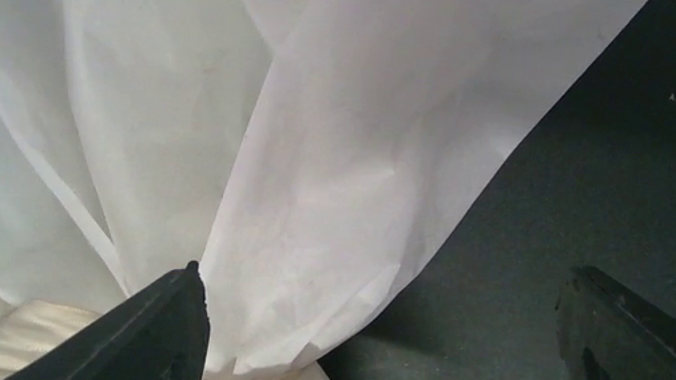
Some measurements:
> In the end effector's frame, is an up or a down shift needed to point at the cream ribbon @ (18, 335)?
Down.
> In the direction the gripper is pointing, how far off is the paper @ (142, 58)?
0.081 m.
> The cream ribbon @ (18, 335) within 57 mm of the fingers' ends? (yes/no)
No.
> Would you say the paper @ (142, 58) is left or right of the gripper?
Left.
